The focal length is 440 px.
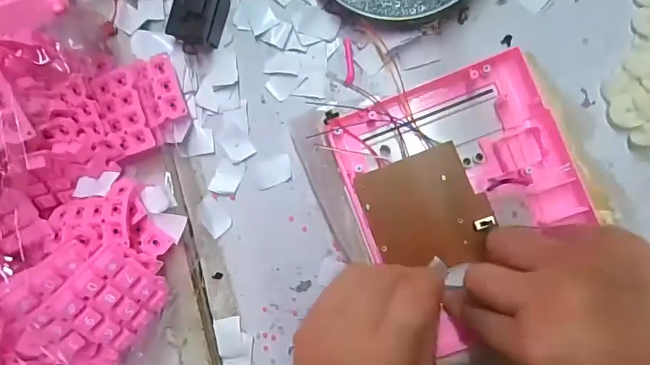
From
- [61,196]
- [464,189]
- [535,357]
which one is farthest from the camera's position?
[61,196]

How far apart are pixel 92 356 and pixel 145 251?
72 mm

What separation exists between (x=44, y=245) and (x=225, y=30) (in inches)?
7.92

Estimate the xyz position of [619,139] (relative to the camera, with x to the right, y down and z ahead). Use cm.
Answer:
(20.1, -2.9, 29.8)

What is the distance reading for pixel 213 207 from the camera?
0.34 meters

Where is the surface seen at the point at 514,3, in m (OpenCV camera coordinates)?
(0.138, -0.131, 0.318)

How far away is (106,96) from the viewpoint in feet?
1.01

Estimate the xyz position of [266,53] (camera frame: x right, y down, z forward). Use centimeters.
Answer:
(-4.6, -10.0, 33.9)

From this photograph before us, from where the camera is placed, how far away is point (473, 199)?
0.27 metres

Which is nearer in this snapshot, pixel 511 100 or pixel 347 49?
pixel 511 100

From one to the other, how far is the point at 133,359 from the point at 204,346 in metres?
0.05

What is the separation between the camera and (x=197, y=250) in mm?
337

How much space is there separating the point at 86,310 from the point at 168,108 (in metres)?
0.14

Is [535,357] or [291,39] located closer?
[535,357]

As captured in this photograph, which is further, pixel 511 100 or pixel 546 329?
pixel 511 100

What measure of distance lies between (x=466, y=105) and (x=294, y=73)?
13.1cm

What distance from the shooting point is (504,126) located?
28.2 cm

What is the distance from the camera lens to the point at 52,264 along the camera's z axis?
0.831 ft

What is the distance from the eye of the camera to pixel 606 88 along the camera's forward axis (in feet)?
1.00

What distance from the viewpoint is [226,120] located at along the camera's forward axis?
0.34m

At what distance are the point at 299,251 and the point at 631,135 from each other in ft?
0.80

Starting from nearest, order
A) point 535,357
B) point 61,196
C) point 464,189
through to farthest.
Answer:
point 535,357 → point 464,189 → point 61,196

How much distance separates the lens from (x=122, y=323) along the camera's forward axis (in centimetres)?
27.3
